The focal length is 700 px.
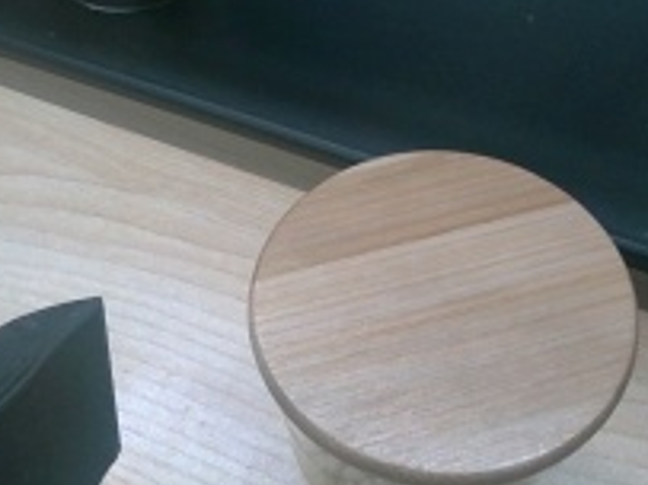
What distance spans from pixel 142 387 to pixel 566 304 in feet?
0.434

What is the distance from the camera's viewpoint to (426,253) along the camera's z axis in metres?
0.120

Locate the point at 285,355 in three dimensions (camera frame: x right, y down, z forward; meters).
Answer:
(-0.006, 0.018, 0.110)

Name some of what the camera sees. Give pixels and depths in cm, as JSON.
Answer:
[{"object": "jar", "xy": [442, 358], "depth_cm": 10.8}]

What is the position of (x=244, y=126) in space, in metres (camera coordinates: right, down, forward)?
(-0.027, -0.040, 0.242)

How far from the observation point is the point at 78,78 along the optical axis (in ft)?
0.881

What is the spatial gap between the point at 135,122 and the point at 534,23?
0.159m

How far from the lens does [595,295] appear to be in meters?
0.113

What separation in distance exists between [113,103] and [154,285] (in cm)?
8.9

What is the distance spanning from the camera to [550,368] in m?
0.106

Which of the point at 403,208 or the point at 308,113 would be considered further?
the point at 308,113

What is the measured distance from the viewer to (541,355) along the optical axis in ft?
0.352

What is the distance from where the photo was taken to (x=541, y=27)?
10.73 inches

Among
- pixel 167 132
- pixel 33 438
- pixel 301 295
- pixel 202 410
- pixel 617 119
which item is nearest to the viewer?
pixel 33 438

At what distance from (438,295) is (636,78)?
0.182 meters

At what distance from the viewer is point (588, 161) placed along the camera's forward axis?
230mm

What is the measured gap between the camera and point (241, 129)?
0.247m

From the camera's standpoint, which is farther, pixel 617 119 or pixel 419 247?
pixel 617 119
